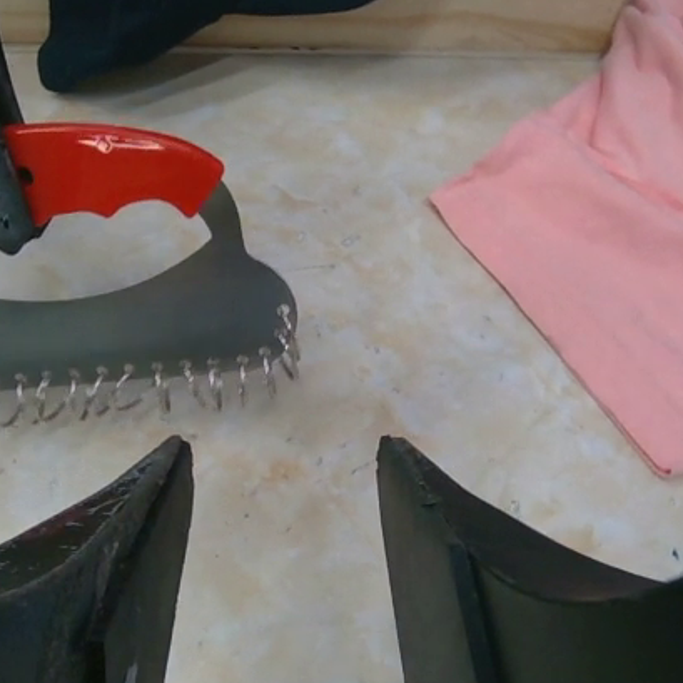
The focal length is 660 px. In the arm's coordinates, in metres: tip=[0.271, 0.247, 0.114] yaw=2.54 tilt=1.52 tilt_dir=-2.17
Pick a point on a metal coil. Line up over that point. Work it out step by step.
Metal coil: at (107, 384)
Where the gripper would land: (283, 597)
Gap right in the picture ≈ -0.062 m
Gap up in the picture ≈ 0.059 m
Picture right, in the arm's axes = (cos(yaw), sin(yaw)) = (cos(2.54), sin(2.54)) = (-0.824, 0.566)
Picture up, in the arm's axes = (-sin(yaw), cos(yaw)) = (-0.566, -0.824)
Move = gap right × picture right + gap up × picture up = -0.062 × (-0.824, 0.566) + 0.059 × (-0.566, -0.824) = (0.018, -0.084) m
Target = tip + move = (0.271, 0.247) + (0.018, -0.084) = (0.289, 0.163) m
Length of the move = √(0.018² + (-0.084)²) = 0.086 m
Lined up before moving (within 0.02 m)? 0.086 ≥ 0.02, so no
